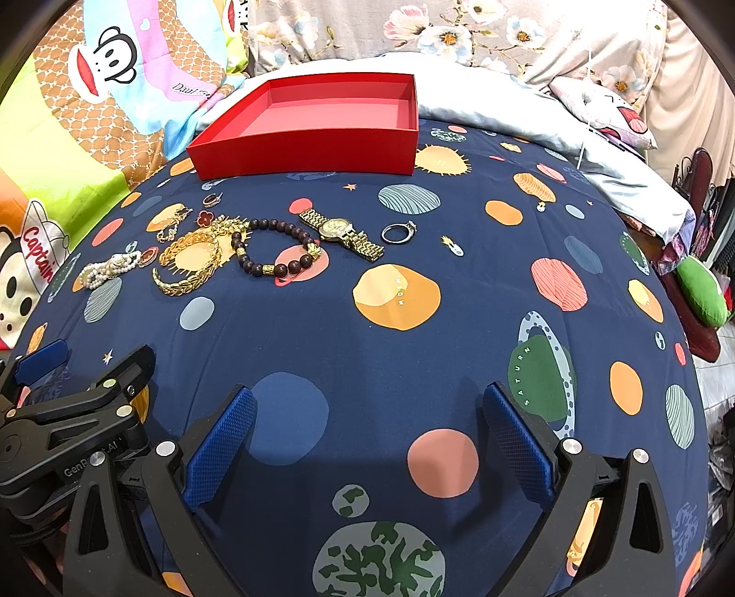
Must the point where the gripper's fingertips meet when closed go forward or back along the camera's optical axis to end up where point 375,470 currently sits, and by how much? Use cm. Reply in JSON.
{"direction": "back", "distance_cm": 2.9}

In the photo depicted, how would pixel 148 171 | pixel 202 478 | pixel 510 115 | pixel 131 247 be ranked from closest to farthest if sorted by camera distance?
pixel 202 478, pixel 131 247, pixel 148 171, pixel 510 115

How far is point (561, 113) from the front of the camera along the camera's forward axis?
24.16 inches

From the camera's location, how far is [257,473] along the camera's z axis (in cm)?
9.8

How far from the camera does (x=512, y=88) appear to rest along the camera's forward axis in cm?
72.8

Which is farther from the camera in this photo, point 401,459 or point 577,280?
point 577,280

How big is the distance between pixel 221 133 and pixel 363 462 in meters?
0.380

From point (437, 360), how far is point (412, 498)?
6.5 cm

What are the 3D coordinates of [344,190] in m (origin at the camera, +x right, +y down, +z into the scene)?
(-0.021, -0.099, 0.223)

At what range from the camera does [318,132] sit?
21.3 cm

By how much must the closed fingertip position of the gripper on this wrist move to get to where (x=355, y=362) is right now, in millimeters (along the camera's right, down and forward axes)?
(-7, -12, 2)

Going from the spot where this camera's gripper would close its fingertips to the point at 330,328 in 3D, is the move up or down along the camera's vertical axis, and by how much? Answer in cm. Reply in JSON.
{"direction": "up", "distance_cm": 2.7}

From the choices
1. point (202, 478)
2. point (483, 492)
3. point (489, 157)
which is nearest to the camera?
point (202, 478)

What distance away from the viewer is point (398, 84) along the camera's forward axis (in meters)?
0.339

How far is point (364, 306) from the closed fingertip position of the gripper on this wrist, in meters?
0.044

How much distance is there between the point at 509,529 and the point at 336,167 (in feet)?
0.960

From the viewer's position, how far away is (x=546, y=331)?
138 millimetres

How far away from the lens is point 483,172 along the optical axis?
0.259 m

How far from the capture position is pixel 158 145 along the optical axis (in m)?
0.324

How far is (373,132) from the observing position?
0.210 m

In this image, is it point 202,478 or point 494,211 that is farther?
point 494,211

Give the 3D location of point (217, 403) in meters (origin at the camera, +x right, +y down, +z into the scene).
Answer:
(-0.072, 0.045, 0.116)

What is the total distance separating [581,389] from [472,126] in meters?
0.442

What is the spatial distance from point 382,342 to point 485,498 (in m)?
0.087

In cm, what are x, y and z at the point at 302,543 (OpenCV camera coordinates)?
(-2.6, 9.1, 8.0)

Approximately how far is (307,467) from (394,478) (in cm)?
3.5
